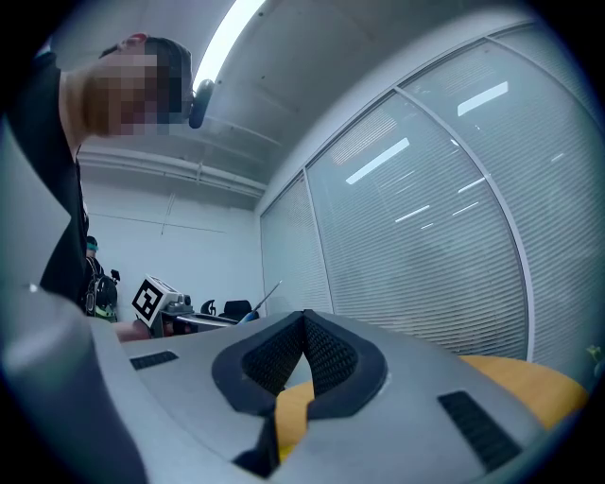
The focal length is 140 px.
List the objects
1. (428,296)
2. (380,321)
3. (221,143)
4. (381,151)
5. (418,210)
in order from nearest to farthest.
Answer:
(428,296), (418,210), (380,321), (381,151), (221,143)

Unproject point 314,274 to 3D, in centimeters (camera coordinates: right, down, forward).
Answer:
(8.7, 27.2, 113.2)

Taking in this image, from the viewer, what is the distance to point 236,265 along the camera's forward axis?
1881mm

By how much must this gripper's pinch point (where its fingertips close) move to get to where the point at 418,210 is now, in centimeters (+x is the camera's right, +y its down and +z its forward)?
(60.1, -21.2, 50.9)

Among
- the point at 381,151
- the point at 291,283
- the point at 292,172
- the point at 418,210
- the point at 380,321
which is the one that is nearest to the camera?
the point at 418,210

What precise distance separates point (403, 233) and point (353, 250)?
0.329 metres

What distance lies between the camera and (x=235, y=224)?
209.1 centimetres

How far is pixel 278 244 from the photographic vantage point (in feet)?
5.346

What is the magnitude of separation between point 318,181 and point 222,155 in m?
1.917

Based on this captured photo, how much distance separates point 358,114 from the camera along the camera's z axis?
0.906 metres

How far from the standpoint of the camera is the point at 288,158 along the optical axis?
1.685m

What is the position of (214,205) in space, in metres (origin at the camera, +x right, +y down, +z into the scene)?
(-1.392, -0.552, 1.984)

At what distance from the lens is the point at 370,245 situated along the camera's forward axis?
81.8 centimetres

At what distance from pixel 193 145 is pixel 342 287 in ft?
9.289

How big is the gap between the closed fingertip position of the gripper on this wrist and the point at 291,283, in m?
1.295

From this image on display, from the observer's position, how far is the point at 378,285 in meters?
0.744

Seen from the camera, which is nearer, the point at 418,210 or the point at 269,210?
the point at 418,210

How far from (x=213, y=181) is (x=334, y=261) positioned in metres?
1.879

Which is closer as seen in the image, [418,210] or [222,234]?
[418,210]

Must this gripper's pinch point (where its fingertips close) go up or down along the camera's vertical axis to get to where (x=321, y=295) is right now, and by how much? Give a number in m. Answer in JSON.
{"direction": "down", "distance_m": 0.361}

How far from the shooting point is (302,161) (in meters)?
1.428

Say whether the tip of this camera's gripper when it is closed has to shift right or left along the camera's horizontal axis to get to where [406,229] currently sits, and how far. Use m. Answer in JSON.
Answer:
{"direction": "right", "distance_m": 0.554}

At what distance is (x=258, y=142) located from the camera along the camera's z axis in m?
2.075

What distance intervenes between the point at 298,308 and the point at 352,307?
558 millimetres

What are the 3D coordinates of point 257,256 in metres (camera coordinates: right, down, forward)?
(-0.667, 0.228, 2.015)

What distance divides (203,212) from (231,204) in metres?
0.461
